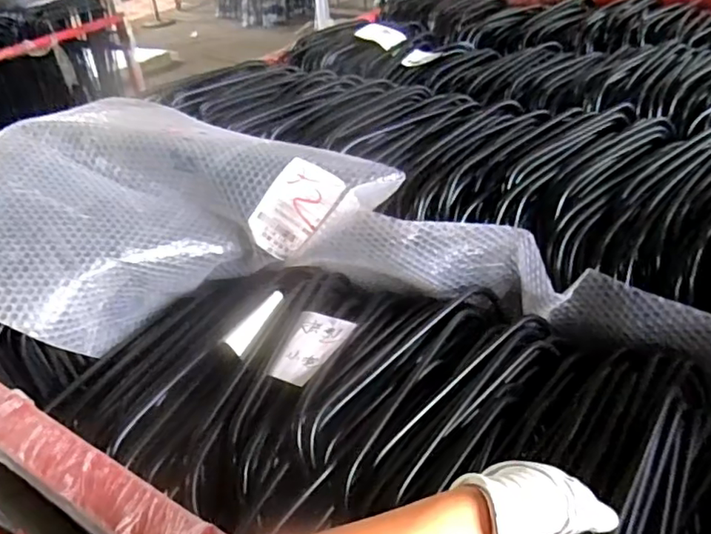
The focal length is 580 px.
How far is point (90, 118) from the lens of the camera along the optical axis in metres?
0.773

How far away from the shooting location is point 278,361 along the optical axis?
59.2cm

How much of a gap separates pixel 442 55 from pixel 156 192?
2.886 ft

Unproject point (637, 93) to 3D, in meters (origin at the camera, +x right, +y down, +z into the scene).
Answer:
(0.460, -0.280, 1.013)

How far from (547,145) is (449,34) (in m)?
0.739

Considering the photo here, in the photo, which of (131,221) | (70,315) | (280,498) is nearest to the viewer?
(280,498)

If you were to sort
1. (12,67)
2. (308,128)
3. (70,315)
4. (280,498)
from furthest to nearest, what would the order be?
(12,67) → (308,128) → (70,315) → (280,498)

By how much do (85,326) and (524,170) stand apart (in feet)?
1.932

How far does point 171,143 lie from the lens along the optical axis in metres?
0.723

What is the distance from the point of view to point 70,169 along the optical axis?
0.716m

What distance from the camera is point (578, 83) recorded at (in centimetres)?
108.0

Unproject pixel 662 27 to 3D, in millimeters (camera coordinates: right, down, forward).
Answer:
(654, -507, 1340)

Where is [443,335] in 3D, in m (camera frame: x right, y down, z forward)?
(0.102, 0.083, 0.682)

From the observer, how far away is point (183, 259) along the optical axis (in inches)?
27.64

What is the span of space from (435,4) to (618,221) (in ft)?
3.556

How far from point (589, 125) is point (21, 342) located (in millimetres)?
833

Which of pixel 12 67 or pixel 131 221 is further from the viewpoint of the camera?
pixel 12 67

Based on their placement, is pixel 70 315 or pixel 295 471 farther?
pixel 70 315

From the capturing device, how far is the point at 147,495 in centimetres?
36.8

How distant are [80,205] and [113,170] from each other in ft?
0.267

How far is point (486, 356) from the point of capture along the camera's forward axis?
0.641 m

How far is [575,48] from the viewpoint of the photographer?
53.85 inches

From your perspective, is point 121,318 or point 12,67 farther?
point 12,67
